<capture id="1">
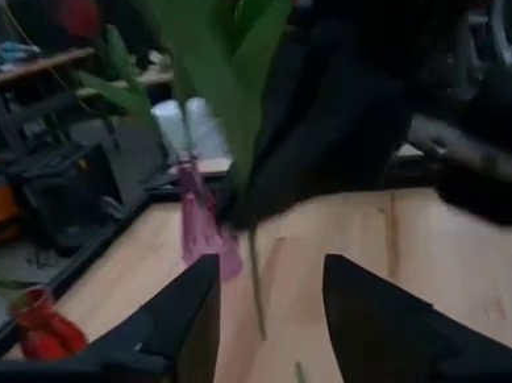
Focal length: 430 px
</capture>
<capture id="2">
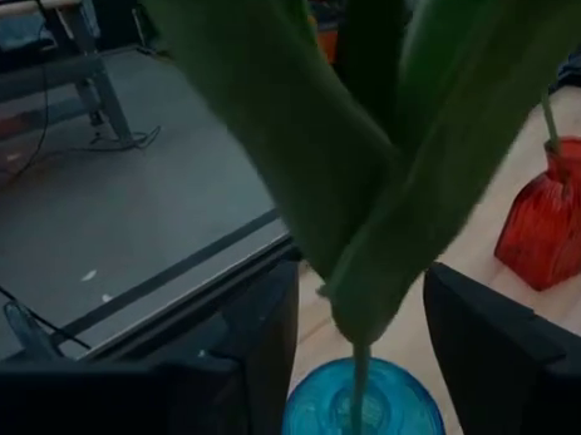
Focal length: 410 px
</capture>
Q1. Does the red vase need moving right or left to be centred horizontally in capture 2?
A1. Left.

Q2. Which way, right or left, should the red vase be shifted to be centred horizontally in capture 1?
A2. Right.

